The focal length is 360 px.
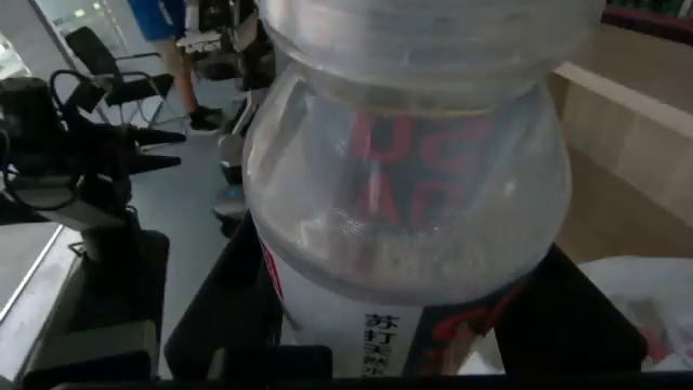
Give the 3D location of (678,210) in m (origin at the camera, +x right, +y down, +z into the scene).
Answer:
(0.588, 0.033, 0.605)

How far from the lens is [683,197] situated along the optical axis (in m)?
0.592

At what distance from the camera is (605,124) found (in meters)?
0.690

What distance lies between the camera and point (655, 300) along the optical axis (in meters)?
0.448

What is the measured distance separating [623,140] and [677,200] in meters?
0.138

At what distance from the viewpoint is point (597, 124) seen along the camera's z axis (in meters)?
0.708

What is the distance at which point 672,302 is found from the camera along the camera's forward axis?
0.437m

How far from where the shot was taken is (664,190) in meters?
0.622

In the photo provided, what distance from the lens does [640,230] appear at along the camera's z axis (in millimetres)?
617

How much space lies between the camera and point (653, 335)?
0.418 m

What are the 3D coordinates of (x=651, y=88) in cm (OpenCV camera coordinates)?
(40.8, -13.8, 45.7)

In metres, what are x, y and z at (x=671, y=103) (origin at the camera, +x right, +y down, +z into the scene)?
(0.410, -0.111, 0.431)

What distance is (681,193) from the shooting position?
1.950 feet
